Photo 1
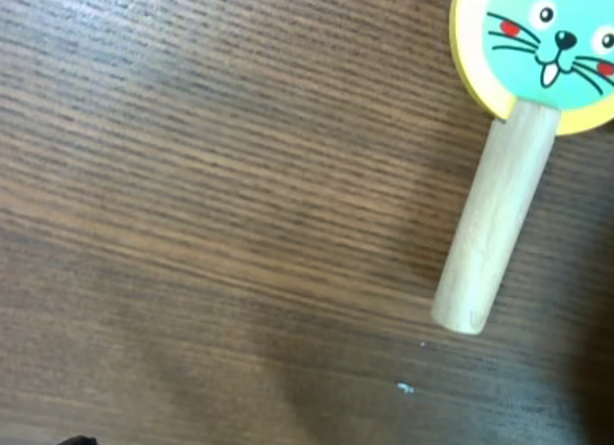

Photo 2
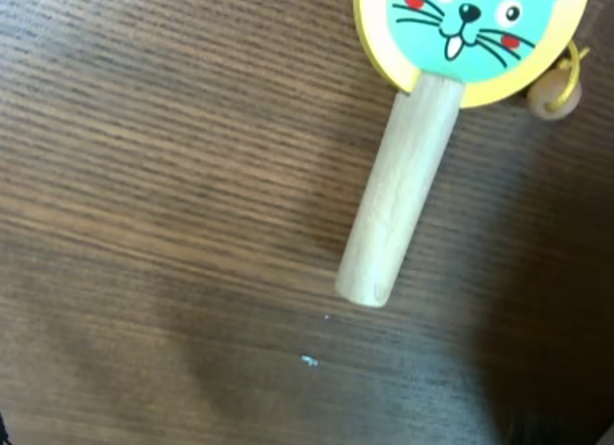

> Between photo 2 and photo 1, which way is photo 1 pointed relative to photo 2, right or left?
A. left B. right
A
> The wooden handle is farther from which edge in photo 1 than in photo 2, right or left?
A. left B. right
A
